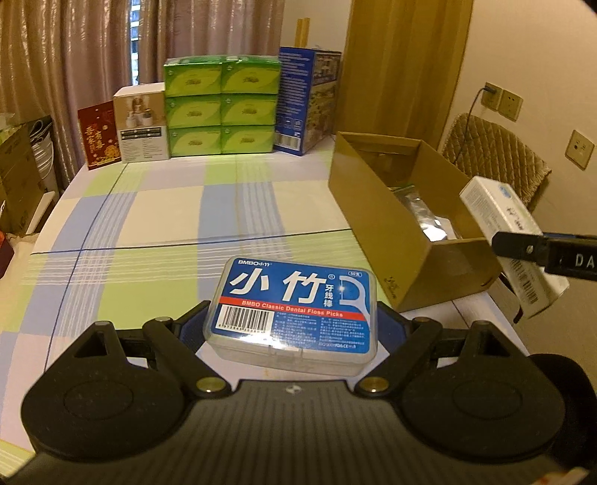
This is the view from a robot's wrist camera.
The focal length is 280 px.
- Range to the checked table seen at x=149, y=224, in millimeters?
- 461 millimeters
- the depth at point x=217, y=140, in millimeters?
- 633 millimeters
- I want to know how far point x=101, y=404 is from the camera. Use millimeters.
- 45 millimeters
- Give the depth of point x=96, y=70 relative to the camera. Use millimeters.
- 860 millimeters
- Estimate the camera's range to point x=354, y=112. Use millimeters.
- 782 millimeters
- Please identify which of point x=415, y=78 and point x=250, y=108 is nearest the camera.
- point x=250, y=108
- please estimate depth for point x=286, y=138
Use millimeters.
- 673 millimeters
